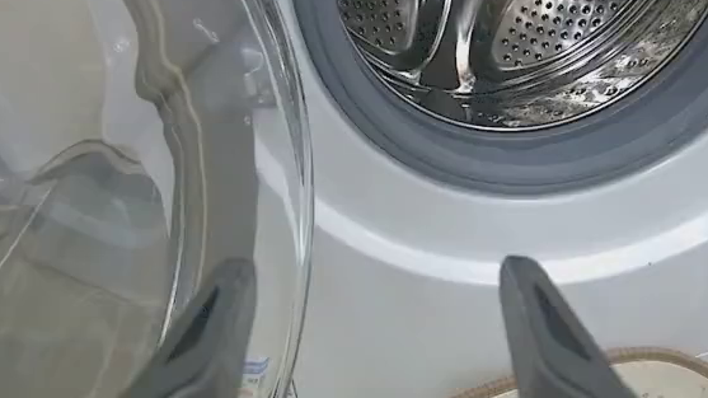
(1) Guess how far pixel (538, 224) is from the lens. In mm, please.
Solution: 501 millimeters
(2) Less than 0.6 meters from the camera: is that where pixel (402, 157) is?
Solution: Yes
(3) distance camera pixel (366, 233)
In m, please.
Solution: 0.51 meters
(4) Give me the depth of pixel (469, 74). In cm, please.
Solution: 83 centimeters
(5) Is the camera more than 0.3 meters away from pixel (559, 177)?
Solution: Yes
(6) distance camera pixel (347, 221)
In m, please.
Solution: 0.51 meters
